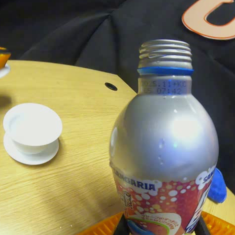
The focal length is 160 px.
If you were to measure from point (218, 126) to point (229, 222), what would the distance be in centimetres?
36.0

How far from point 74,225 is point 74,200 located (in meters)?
0.046

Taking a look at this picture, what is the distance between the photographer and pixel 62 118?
366 mm

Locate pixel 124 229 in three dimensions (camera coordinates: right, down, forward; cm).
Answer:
(-0.1, 11.0, 10.7)

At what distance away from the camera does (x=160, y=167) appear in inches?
2.67

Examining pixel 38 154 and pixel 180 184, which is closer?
pixel 180 184

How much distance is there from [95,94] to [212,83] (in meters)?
0.400

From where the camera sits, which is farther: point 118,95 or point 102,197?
point 118,95

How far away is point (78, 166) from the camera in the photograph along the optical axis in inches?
10.69

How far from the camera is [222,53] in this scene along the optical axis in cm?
42.5

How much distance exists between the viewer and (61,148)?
11.46 inches

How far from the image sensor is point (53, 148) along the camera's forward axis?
0.268 meters

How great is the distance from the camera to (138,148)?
0.073 metres

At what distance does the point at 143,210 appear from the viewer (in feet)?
0.265

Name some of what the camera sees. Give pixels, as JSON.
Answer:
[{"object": "water bottle", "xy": [163, 151]}]

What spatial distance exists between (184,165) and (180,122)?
2.4 cm

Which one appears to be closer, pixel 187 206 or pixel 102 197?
pixel 187 206

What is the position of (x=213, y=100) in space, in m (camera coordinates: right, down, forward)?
(0.317, -0.079, 0.460)
